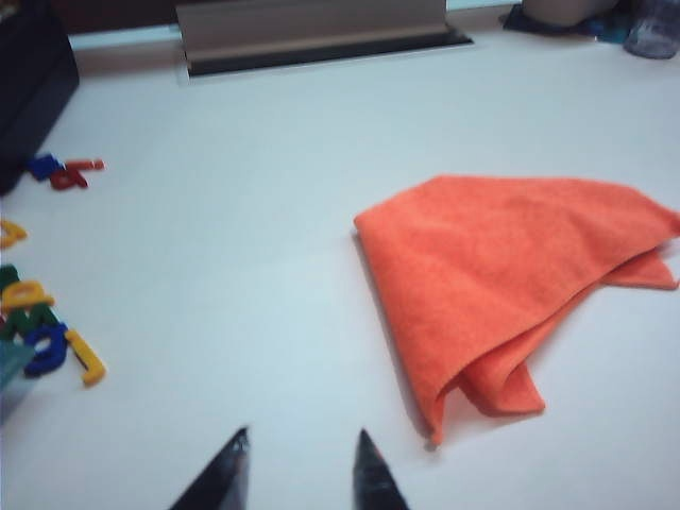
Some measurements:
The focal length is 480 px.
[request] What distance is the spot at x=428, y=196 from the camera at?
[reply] 365 millimetres
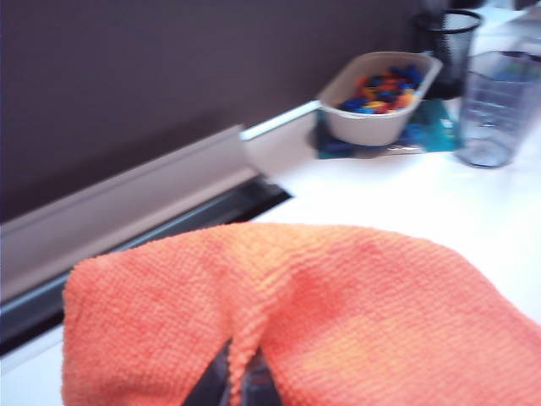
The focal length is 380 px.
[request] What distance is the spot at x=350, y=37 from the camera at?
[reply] 515 millimetres
